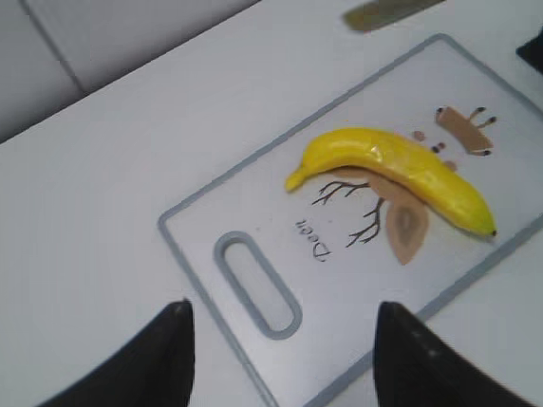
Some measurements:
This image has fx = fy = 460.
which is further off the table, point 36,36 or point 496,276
Point 36,36.
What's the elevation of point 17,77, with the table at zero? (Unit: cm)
Approximately 4.7 centimeters.
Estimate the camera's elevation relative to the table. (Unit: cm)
Approximately 40.5 centimeters.
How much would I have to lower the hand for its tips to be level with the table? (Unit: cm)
Approximately 28.3 centimeters.
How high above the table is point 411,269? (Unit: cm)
Approximately 0.0 centimeters.
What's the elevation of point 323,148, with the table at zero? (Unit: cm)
Approximately 3.2 centimeters.
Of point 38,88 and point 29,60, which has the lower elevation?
Point 38,88.
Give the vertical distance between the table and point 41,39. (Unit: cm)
Approximately 7.2 centimeters.
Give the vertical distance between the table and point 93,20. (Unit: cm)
Approximately 6.4 centimeters.
